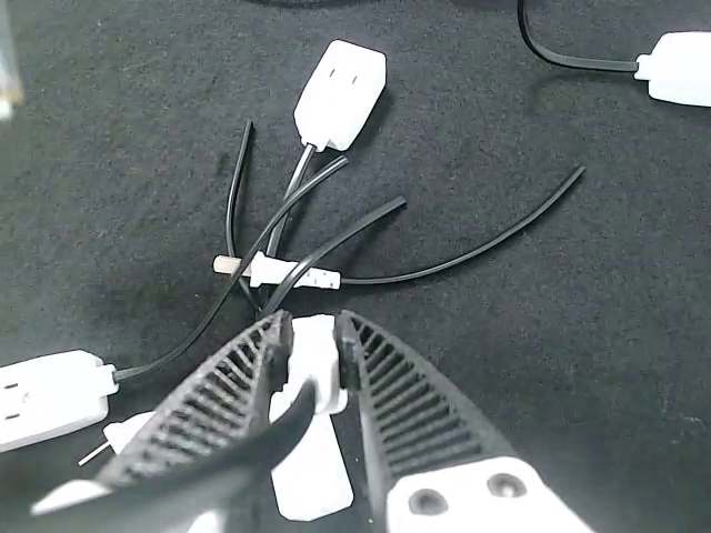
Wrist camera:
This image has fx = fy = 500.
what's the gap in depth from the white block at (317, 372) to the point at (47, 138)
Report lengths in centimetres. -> 14.5 centimeters
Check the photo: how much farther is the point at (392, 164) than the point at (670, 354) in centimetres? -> 4.2 centimeters
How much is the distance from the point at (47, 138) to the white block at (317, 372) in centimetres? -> 22.8 centimeters
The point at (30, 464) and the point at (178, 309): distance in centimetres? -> 8.4 centimeters
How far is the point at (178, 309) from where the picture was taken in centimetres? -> 22.5 centimeters
